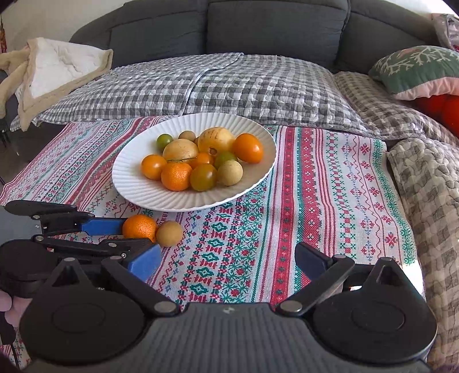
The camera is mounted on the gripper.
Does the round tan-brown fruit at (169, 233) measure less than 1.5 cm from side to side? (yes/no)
No.
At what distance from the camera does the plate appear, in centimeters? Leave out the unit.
22.5
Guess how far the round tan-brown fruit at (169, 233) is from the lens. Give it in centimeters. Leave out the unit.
19.6
